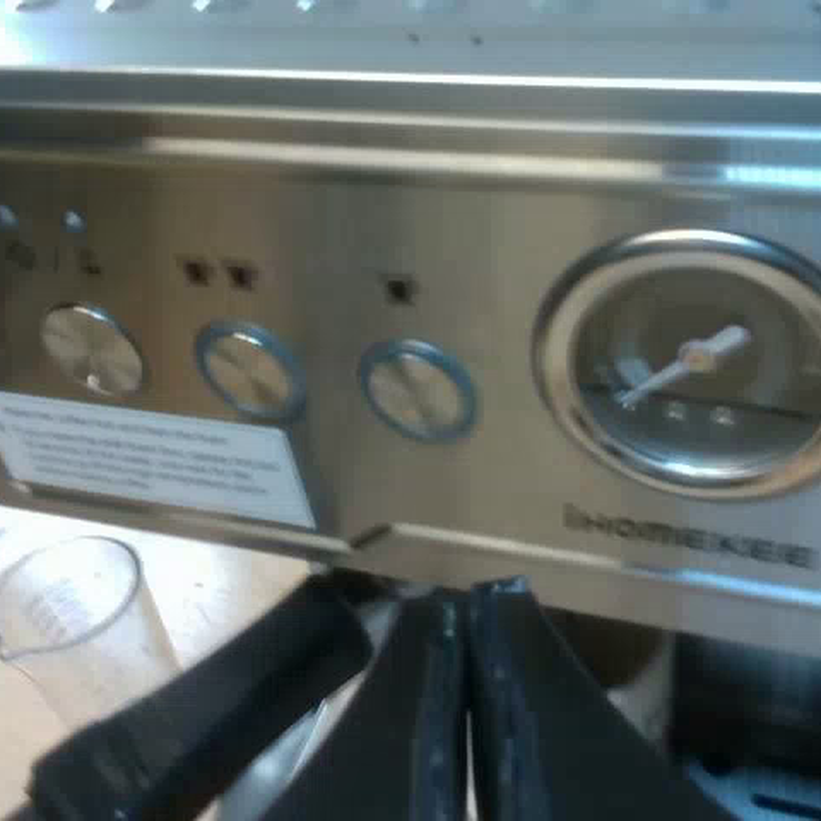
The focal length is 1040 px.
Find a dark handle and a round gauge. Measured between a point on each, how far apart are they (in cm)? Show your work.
Dark handle: pixel (204, 710), depth ≈ 21.9 cm
Round gauge: pixel (700, 368), depth ≈ 15.5 cm
Offset across the image ≈ 11.2 cm
Depth offset = 21.9 − 15.5 = 6.4 cm
Straight-line distance = √(offset across the image² + depth offset²) = √(11.2² + 6.4²) = 12.9 cm
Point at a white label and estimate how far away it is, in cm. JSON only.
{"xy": [144, 454], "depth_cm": 20.5}
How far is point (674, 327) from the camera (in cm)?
15.2
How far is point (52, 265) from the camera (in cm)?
18.0
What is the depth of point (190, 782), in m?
0.212
